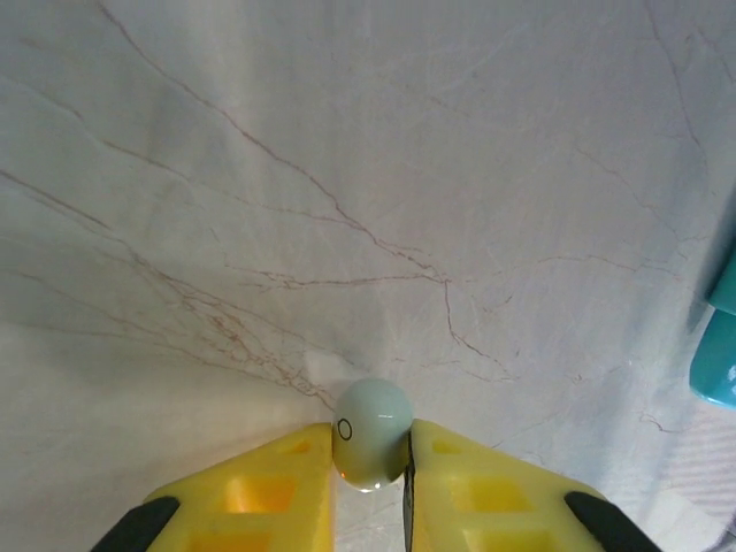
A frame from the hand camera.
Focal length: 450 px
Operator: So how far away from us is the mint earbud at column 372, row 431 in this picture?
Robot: 84 mm
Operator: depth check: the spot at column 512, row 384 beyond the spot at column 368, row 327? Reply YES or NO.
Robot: YES
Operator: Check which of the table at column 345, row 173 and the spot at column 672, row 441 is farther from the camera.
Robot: the spot at column 672, row 441
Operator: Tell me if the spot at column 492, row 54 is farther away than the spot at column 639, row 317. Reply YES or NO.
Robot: NO
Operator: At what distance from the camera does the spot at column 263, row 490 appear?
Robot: 71 mm
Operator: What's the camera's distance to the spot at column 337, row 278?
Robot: 87 mm
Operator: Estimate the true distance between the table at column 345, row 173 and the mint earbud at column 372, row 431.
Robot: 48 mm
